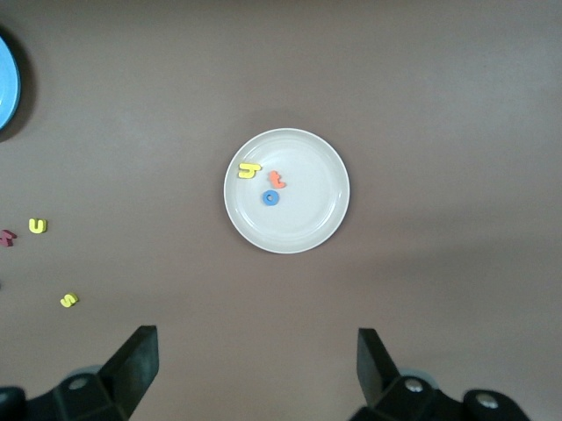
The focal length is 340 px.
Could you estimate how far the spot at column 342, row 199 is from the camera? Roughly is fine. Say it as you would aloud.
Fifty-four centimetres.
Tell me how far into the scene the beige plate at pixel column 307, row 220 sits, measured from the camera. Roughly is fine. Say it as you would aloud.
Fifty-six centimetres.
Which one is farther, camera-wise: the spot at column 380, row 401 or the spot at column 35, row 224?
The spot at column 35, row 224.
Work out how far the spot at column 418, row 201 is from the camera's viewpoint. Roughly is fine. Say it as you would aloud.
Fifty-six centimetres.
